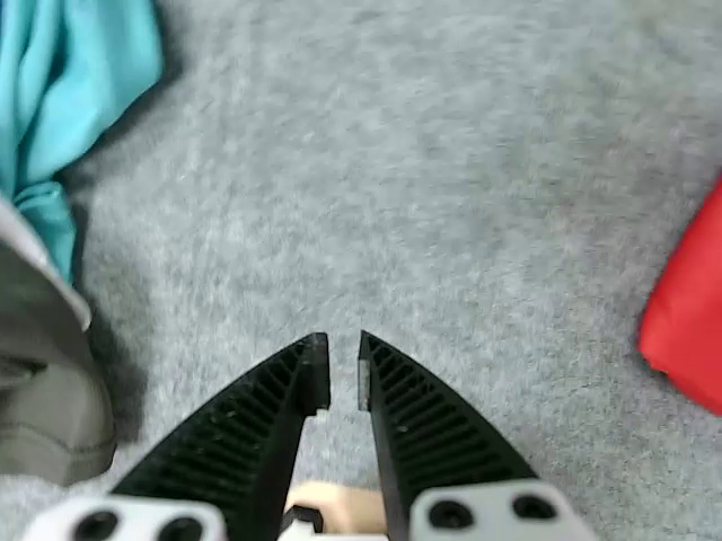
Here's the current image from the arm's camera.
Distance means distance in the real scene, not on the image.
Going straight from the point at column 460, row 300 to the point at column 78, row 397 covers 6.8 inches.
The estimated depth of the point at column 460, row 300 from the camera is 9.3 inches.
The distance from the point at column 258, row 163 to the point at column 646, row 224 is 6.8 inches.
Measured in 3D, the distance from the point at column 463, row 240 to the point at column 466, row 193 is 0.8 inches.
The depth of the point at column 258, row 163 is 8.8 inches.
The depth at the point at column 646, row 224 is 8.9 inches.
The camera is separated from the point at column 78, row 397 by 8.6 inches.
